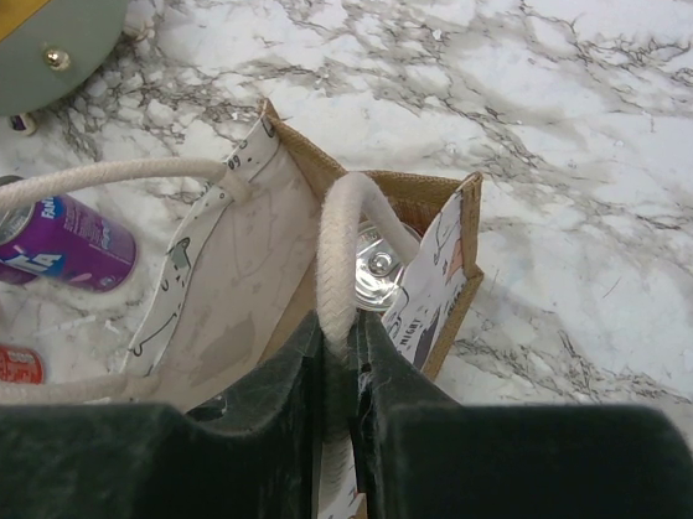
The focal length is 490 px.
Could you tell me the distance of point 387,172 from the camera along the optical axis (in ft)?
0.787

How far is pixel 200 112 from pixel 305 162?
0.790 ft

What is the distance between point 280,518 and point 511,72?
0.436 metres

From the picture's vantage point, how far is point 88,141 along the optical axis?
503 millimetres

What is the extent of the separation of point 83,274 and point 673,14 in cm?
54.0

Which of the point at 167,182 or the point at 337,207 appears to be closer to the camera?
the point at 337,207

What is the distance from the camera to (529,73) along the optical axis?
41.7cm

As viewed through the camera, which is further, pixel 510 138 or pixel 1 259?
pixel 510 138

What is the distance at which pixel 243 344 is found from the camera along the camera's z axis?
1.156 ft

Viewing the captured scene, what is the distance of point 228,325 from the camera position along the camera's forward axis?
325mm

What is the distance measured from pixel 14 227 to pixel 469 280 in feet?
1.056

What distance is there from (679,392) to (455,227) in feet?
0.686

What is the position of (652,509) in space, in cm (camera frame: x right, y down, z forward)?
(1.9, 1.6, 3.0)

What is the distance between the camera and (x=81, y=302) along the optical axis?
445 mm

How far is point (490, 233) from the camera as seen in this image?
0.381 m

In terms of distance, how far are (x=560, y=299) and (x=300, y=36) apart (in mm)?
350

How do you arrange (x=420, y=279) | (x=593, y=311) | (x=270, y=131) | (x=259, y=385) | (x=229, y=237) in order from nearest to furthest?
(x=259, y=385), (x=420, y=279), (x=270, y=131), (x=229, y=237), (x=593, y=311)

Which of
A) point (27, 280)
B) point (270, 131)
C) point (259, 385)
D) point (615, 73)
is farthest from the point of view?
point (27, 280)

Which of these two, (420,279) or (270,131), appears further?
(270,131)

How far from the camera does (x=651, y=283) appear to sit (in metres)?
0.343

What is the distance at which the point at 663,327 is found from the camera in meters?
0.331

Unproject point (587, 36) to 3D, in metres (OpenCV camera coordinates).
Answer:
(0.211, -0.196, 0.416)

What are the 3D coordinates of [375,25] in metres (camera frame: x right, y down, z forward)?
(0.028, -0.227, 0.470)
